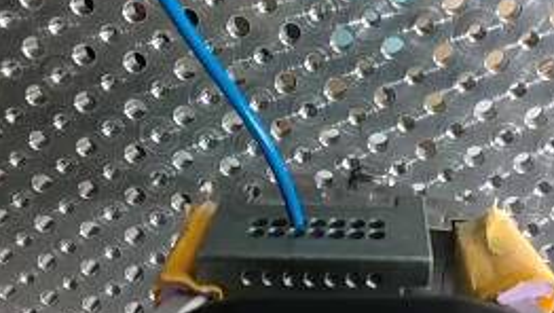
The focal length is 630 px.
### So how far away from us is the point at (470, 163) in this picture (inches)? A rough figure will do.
10 in.

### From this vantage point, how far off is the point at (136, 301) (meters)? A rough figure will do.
0.31 m.

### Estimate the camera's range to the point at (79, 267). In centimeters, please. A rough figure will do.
30 cm.

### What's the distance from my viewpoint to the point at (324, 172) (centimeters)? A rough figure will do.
27 cm.

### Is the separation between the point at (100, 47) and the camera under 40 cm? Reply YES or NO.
YES.

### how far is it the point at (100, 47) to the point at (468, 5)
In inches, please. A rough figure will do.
6 in.

